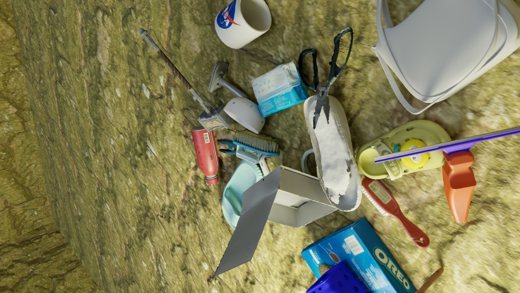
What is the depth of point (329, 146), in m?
0.728
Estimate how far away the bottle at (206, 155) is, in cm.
110.6
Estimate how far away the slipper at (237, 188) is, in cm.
106.3
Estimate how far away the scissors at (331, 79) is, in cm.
72.8
